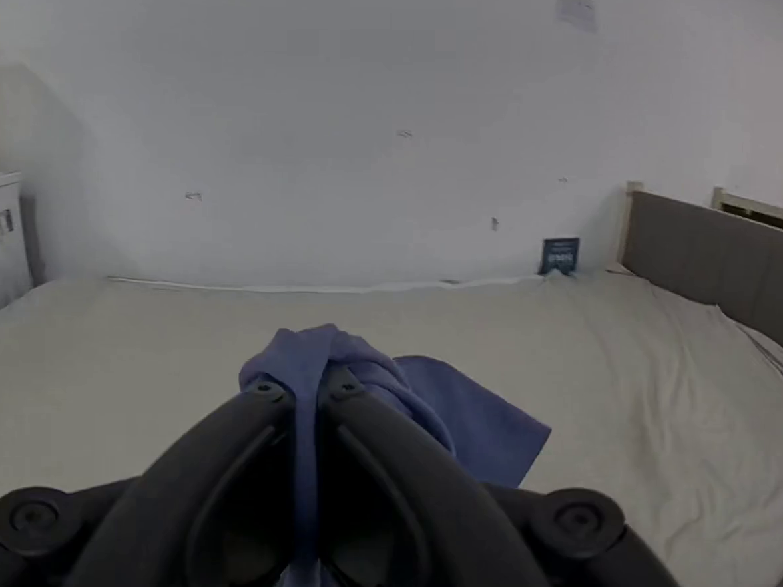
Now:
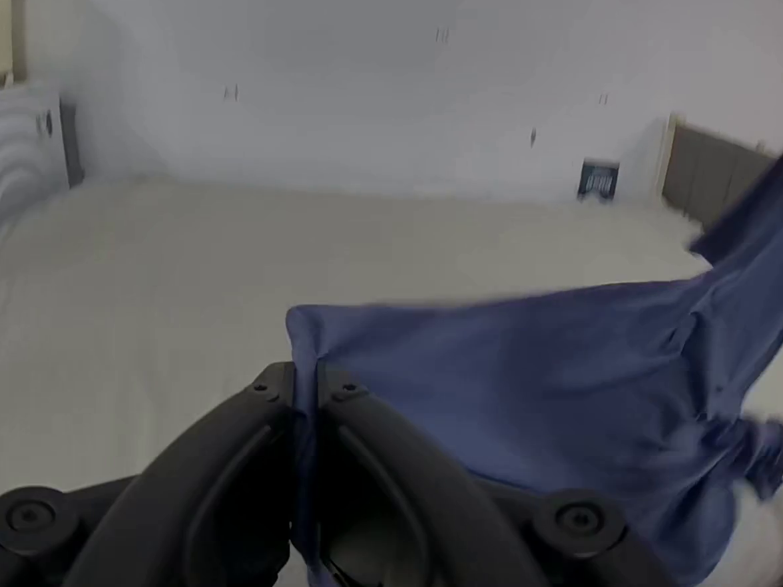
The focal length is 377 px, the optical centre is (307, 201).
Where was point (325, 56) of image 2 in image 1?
[289, 158]
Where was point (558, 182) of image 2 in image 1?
[518, 263]
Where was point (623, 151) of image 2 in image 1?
[582, 225]
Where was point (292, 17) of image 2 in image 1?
[255, 117]
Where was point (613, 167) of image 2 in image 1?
[573, 241]
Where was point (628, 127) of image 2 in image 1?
[588, 202]
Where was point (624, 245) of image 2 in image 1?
[589, 331]
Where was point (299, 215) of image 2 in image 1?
[270, 330]
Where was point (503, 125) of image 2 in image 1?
[465, 216]
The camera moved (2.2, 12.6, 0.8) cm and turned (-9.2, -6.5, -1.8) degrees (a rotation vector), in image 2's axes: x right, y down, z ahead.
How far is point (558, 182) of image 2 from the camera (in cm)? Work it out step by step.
Same point in image 1: (518, 263)
Lens distortion: too large to triangulate
Estimated depth ≈ 111.2 cm
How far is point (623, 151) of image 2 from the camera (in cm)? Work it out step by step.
Same point in image 1: (582, 225)
Lens distortion: too large to triangulate
Estimated depth ≈ 104.5 cm
